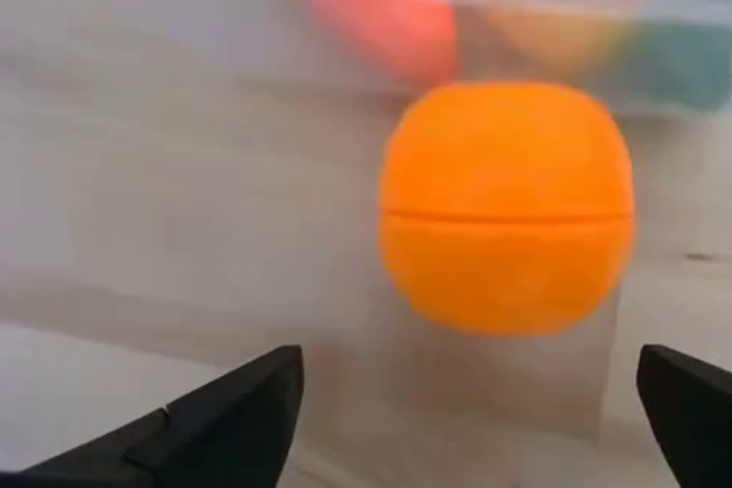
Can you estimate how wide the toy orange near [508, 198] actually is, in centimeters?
4.8 centimeters.
